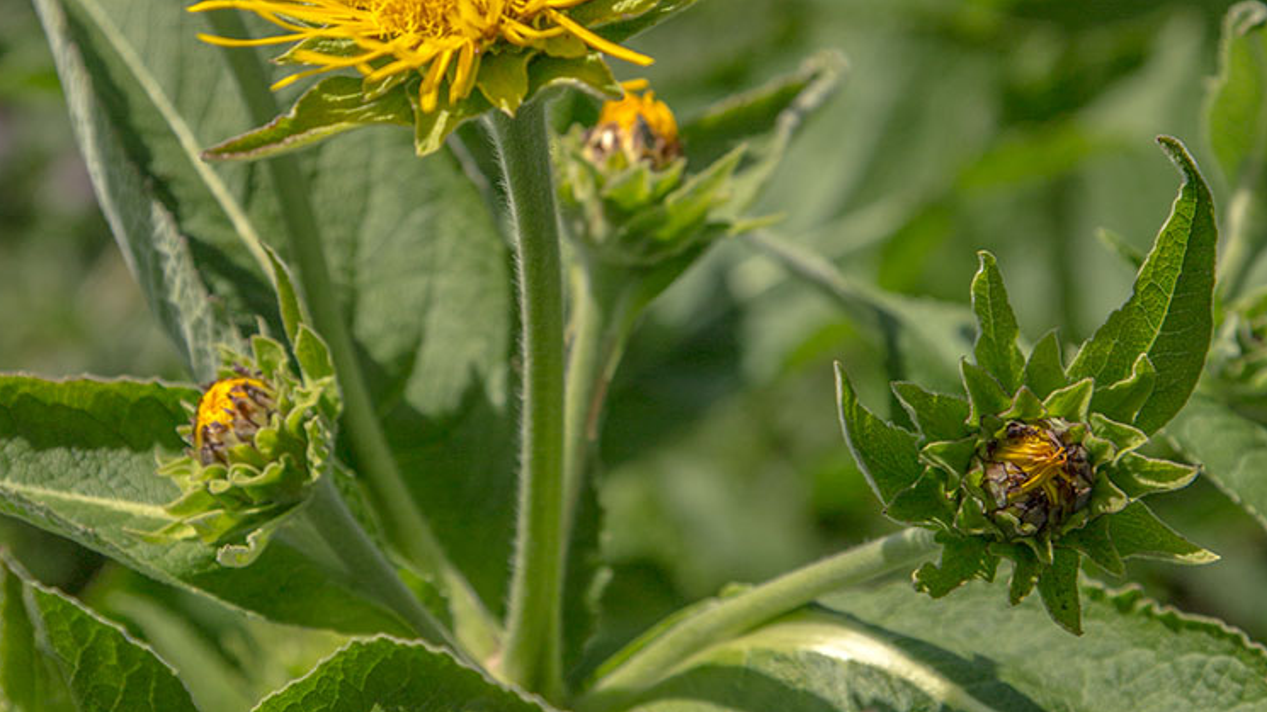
The 3D distance between the thin side stem @ [536, 401] and the hairy green stem @ [255, 104] comes to 6.5 centimetres.
The distance between the lens and point [567, 41] is 33.8 centimetres.
The distance between the lens and the narrow lance-shaped leaf @ [50, 468] is 37.1 centimetres.
The camera is separated from the thin side stem @ [536, 401] by 36.3 centimetres.
The distance separating point [805, 678] and the narrow lance-shaped leaf @ [50, 468] is roughly 10.4 centimetres.
Judging by eye, the hairy green stem @ [255, 104] is 39.4 centimetres from the camera.
Point [92, 660] appears at a camera distance of 35.4 centimetres.
Point [191, 271] appears at a camera distance of 40.0 centimetres.
